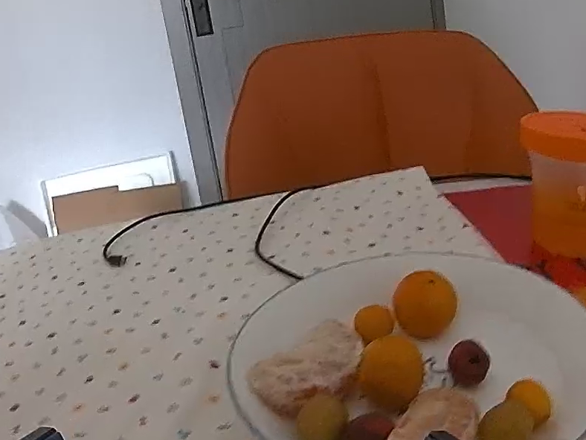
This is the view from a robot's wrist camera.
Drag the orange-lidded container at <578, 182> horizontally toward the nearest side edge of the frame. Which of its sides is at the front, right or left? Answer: right
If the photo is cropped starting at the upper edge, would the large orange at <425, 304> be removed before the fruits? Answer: yes
